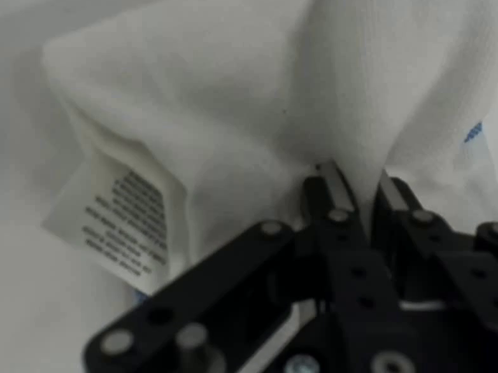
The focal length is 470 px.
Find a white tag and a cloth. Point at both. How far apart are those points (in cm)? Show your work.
White tag: at (107, 216), depth: about 16.1 cm
Cloth: at (322, 58), depth: about 15.5 cm
Offset across the image: about 9.1 cm
Depth offset = 16.1 - 15.5 = 0.6 cm
Straight-line distance = sqrt(offset across the image^2 + depth offset^2) = sqrt(9.1^2 + 0.6^2) = 9.1 cm
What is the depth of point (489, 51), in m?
0.16
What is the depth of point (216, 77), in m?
0.15
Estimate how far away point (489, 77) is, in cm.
15.9
